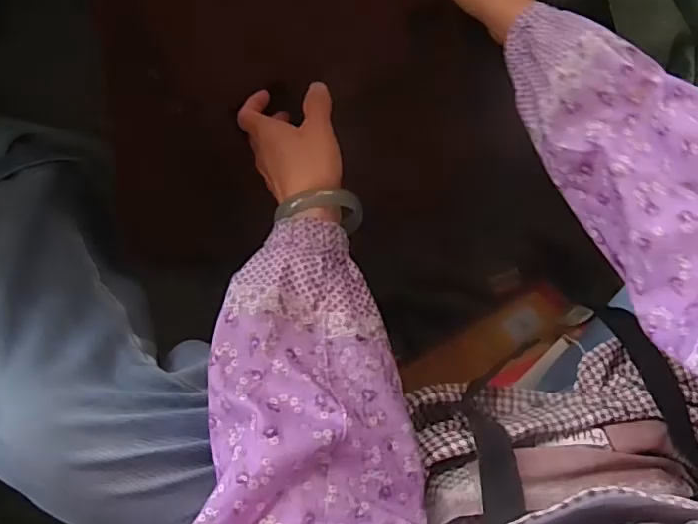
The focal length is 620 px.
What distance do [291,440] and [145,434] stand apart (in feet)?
0.360

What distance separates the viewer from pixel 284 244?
35.7 centimetres

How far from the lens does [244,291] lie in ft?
1.126

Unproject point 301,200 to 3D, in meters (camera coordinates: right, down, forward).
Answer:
(-0.031, -0.039, 0.388)

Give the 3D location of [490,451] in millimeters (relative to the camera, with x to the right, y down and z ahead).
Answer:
(83, 114, 349)

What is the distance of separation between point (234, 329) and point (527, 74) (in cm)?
22.8

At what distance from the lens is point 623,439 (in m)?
0.362

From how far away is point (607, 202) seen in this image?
1.079 feet

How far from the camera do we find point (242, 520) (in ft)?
0.955

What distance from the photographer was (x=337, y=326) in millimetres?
342

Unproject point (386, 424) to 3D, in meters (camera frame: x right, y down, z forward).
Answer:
(0.019, 0.091, 0.336)

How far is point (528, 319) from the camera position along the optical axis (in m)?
0.676

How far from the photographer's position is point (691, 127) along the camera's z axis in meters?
0.275

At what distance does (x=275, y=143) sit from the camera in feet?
1.306
